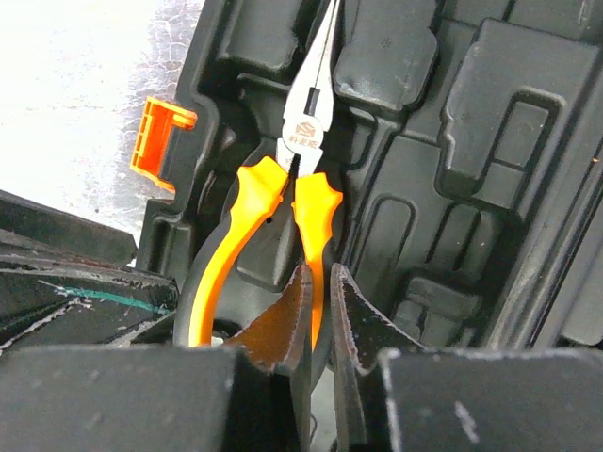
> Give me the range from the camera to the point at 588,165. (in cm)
~12.3 centimetres
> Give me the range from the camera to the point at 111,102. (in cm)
~21.4 centimetres
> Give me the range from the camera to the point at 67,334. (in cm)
~13.0 centimetres
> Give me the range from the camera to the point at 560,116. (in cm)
~12.7 centimetres
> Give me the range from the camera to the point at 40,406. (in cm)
~3.3 centimetres
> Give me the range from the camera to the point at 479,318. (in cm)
~14.7 centimetres
